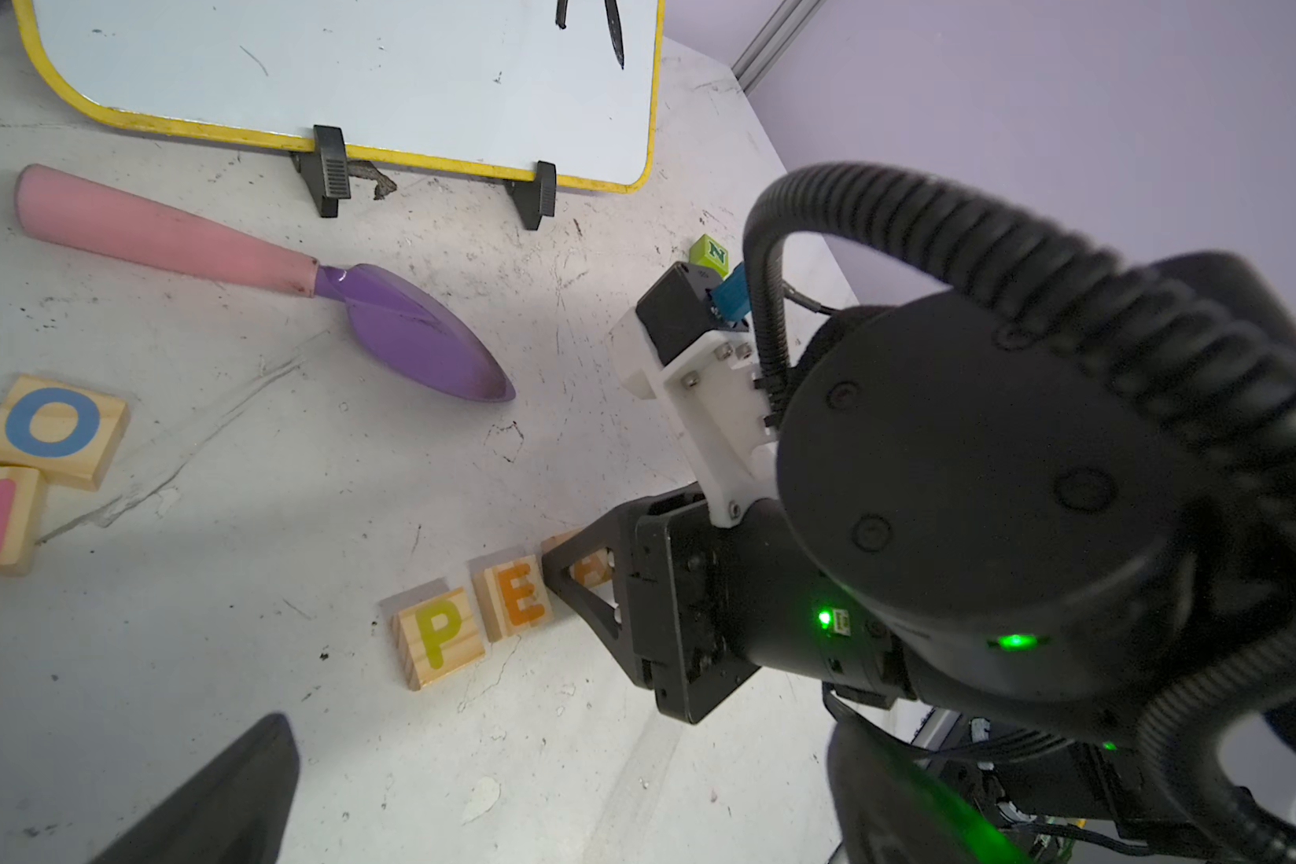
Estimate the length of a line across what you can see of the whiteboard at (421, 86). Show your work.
Real span ≈ 33.9 cm
Endpoints: (52, 86), (654, 86)
Apparent span = 654 − 52 = 602 px
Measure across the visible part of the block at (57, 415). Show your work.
Real span ≈ 2.9 cm
Endpoints: (41, 471), (67, 385)
Apparent span = √((67 − 41)² + (471 − 385)²) = 90 px
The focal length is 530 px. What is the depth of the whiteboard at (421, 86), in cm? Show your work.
Distance from the camera = focal length × real span / apparent span = 530 × 33.9 / 602 = 29.8 cm
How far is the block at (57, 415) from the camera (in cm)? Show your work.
Distance from the camera = focal length × real span / apparent span = 530 × 2.9 / 90 = 17.1 cm
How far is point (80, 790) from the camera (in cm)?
15.9
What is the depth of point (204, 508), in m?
0.204
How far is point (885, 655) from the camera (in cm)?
15.1
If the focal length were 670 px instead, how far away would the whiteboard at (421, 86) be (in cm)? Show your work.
Distance from the camera = focal length × real span / apparent span = 670 × 33.9 / 602 = 37.7 cm
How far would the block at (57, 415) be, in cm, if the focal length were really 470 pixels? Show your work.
Distance from the camera = focal length × real span / apparent span = 470 × 2.9 / 90 = 15.1 cm
